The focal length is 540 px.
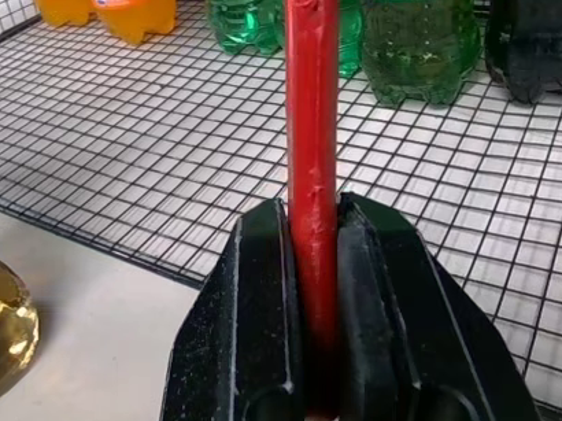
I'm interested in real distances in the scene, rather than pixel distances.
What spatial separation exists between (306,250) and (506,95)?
0.258m

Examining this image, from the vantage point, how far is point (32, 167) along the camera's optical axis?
0.999 ft

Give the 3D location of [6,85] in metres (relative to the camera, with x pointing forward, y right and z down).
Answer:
(0.402, -0.213, -0.096)

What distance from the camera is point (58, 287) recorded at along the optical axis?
0.235 metres

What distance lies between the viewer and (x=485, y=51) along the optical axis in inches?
11.26

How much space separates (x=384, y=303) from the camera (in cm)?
6.8

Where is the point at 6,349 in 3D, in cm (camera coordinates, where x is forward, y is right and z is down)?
(19.3, -9.8, 5.0)

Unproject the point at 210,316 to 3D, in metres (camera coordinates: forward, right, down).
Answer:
(0.068, -0.009, 0.013)

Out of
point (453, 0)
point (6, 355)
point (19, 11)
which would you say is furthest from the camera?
point (19, 11)

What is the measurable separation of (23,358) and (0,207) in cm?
11.0

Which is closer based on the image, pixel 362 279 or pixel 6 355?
pixel 362 279

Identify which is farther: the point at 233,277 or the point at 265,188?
the point at 265,188

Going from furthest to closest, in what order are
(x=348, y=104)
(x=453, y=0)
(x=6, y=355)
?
(x=348, y=104), (x=453, y=0), (x=6, y=355)

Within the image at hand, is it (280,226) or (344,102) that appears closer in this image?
(280,226)

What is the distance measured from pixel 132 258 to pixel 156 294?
0.079ft

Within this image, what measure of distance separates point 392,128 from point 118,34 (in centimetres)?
24.9

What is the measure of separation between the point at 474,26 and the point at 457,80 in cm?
2.8

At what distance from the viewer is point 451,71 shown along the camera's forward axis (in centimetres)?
27.7

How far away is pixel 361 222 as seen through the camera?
0.081 meters

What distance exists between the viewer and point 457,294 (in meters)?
0.070

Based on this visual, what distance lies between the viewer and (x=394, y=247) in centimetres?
7.5

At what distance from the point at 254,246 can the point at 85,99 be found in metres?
0.325

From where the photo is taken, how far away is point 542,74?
10.55 inches
